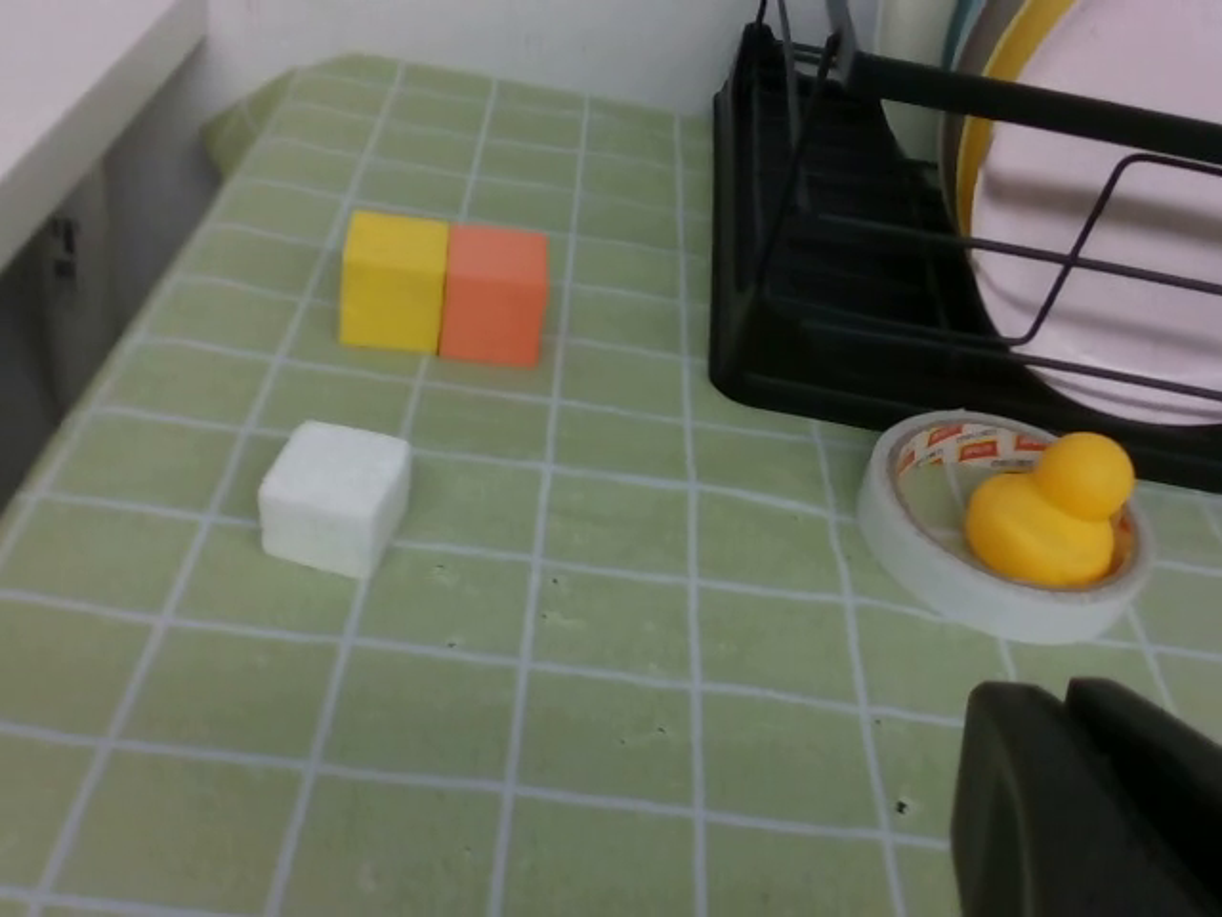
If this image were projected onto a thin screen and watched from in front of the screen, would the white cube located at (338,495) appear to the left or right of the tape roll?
Left
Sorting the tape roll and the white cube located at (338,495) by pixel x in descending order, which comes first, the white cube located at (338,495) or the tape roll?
The tape roll
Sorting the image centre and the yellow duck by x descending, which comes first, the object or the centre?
The object
